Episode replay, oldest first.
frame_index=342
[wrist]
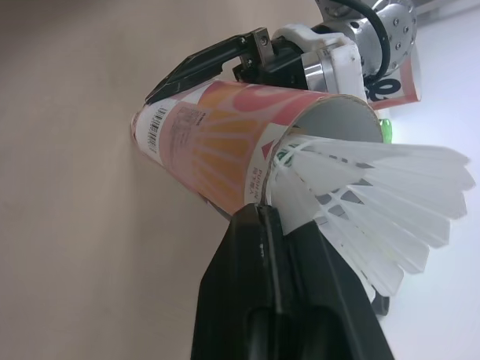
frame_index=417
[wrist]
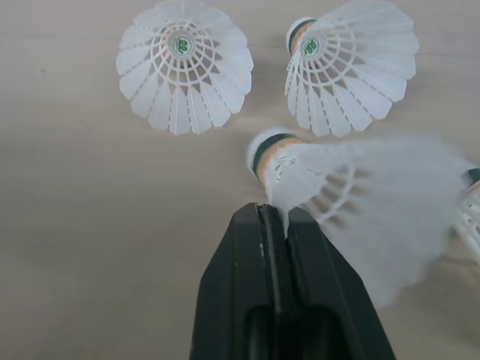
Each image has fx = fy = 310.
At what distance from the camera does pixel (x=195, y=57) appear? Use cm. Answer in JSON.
{"value_cm": 18}
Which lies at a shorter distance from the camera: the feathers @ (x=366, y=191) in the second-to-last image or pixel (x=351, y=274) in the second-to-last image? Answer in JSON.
{"value": "pixel (x=351, y=274) in the second-to-last image"}
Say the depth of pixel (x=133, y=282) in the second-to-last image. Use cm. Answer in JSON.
{"value_cm": 22}
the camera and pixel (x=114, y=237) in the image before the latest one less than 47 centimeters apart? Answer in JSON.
{"value": true}
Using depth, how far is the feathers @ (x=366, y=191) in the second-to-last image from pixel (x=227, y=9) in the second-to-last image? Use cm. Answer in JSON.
{"value_cm": 27}
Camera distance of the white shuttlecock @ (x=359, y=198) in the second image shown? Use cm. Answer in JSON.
{"value_cm": 13}
